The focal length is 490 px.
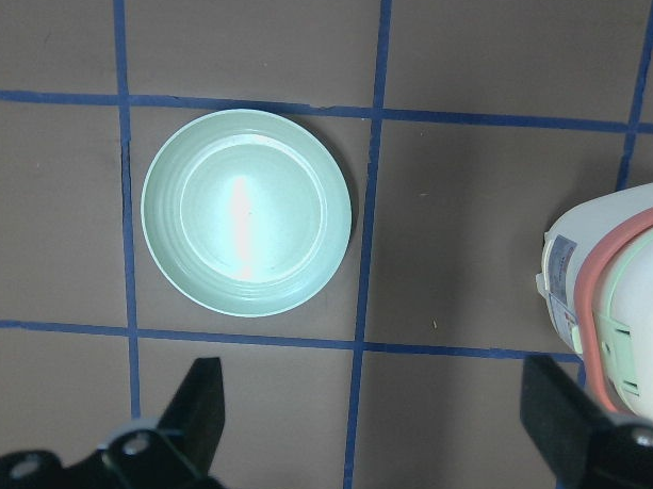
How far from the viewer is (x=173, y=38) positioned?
469 millimetres

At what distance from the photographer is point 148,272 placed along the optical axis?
0.507 m

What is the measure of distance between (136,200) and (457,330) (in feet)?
1.150

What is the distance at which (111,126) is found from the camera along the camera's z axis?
0.484 meters

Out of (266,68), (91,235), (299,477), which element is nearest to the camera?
(266,68)

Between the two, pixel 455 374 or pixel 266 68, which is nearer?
pixel 266 68

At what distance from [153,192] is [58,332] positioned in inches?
7.40

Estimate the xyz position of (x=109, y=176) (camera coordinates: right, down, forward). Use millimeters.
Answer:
(-216, -68, 492)

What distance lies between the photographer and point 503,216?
1.590ft

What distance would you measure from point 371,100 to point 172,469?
42.5 cm

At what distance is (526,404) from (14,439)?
0.594 m

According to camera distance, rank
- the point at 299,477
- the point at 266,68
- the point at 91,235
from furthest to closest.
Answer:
the point at 299,477 > the point at 91,235 > the point at 266,68

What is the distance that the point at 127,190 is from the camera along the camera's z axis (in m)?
0.493

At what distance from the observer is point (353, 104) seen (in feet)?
1.551

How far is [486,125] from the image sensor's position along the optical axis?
1.548 ft

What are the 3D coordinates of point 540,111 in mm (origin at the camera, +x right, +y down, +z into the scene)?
(204, -127, 468)

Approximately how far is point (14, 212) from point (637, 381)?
0.564 metres

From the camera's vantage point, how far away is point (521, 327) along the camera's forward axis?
0.502 meters

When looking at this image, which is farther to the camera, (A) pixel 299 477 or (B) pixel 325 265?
(A) pixel 299 477

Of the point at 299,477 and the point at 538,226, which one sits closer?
the point at 538,226

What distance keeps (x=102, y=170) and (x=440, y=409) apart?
42.4cm

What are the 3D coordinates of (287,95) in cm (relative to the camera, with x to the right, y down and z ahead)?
(-3.8, -14.3, 47.3)

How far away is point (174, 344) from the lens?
1.701 ft
